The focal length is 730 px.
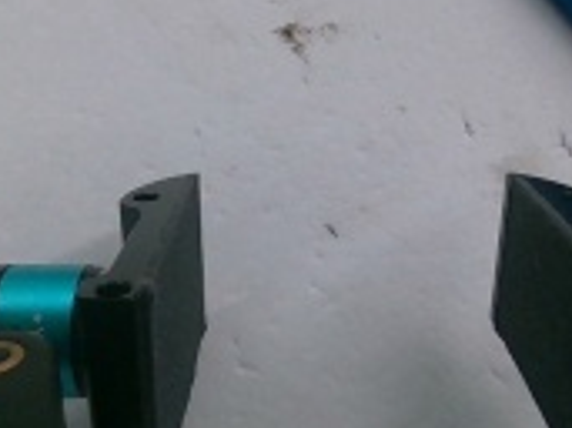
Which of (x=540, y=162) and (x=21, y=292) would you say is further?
(x=540, y=162)

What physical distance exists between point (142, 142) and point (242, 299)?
1.25 inches

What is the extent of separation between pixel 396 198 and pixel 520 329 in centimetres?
3.4

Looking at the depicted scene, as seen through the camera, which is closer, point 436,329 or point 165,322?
point 165,322

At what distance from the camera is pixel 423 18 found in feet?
0.496

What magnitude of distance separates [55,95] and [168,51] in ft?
0.073

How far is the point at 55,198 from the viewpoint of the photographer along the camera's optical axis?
109 millimetres

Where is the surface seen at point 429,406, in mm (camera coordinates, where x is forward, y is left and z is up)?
(104, -21, -28)

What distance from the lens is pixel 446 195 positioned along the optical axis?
0.127 m

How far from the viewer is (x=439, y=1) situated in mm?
155

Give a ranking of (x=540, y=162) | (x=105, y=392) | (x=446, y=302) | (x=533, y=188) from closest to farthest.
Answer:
(x=105, y=392) < (x=533, y=188) < (x=446, y=302) < (x=540, y=162)

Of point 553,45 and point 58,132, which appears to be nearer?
point 58,132

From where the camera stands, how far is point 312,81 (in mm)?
134

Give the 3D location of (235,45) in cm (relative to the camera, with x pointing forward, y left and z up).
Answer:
(13.5, 0.9, 3.1)

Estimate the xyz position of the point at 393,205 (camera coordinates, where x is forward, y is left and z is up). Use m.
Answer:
(0.123, -0.018, 0.001)

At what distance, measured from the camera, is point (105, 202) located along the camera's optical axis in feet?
0.363

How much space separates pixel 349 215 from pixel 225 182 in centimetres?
2.1

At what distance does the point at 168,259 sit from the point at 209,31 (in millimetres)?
71

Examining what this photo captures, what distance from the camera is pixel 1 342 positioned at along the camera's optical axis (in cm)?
6.9

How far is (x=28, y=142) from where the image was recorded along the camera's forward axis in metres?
0.113

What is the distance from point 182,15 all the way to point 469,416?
87 millimetres

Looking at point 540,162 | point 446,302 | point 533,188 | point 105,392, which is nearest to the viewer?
point 105,392

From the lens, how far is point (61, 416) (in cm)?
6.0
